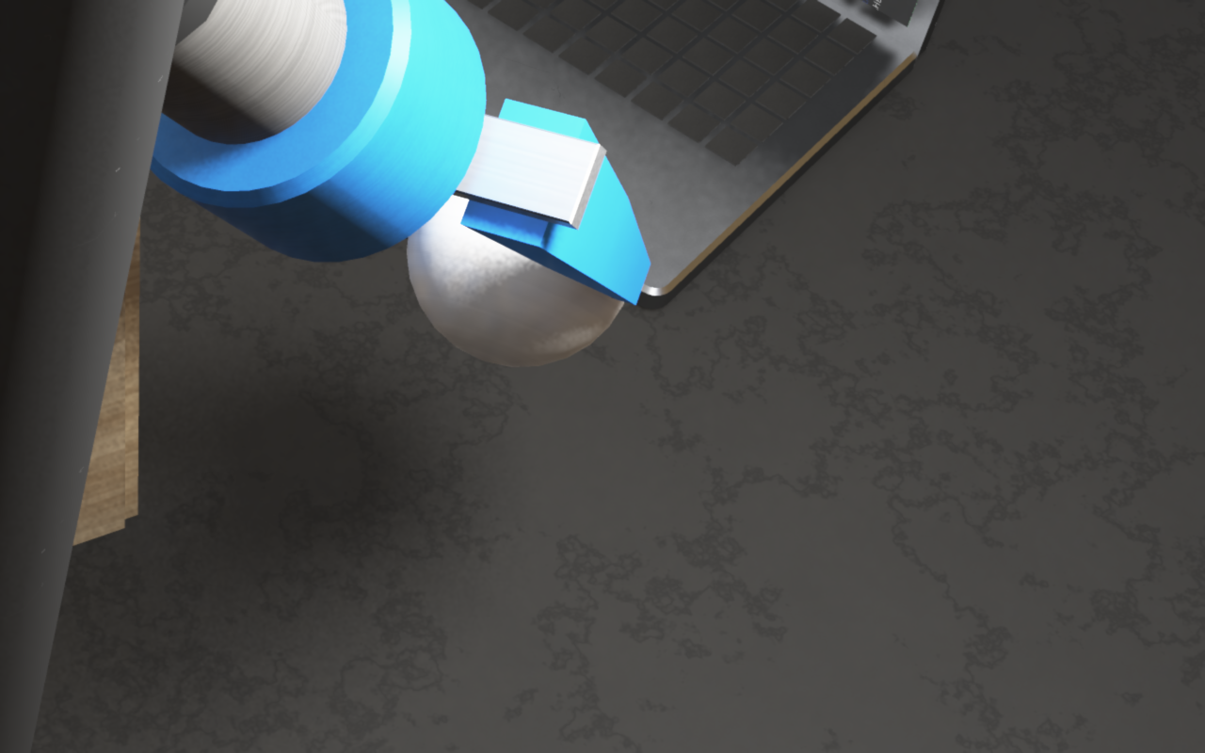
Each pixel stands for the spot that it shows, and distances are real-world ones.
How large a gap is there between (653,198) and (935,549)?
0.615ft

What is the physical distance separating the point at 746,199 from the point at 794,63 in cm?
8.8

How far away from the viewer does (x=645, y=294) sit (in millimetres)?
955

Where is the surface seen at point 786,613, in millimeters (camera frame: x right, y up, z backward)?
(66, -85, -878)

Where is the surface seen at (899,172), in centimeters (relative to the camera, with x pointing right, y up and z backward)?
(12.5, 8.6, -103.4)

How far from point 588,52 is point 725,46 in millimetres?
61

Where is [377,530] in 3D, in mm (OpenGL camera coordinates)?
(-81, -55, -874)

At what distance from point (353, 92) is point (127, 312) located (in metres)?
0.253

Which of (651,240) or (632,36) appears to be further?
(632,36)

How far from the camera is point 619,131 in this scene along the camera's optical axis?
1007 millimetres

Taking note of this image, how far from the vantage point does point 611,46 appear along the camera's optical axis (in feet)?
3.407

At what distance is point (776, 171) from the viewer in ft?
3.300

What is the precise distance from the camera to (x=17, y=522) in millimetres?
425

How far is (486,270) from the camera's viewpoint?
2.243 feet

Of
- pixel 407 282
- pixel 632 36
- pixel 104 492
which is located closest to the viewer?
pixel 104 492

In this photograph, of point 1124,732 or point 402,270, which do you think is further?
point 402,270

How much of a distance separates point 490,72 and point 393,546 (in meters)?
0.239

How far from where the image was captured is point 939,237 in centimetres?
101.2

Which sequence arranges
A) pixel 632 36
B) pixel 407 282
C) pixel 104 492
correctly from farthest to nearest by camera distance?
pixel 632 36, pixel 407 282, pixel 104 492

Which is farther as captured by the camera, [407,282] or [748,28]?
[748,28]

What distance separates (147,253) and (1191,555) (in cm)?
41.4

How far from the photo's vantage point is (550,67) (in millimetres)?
1026

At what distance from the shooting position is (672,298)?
96.5 centimetres
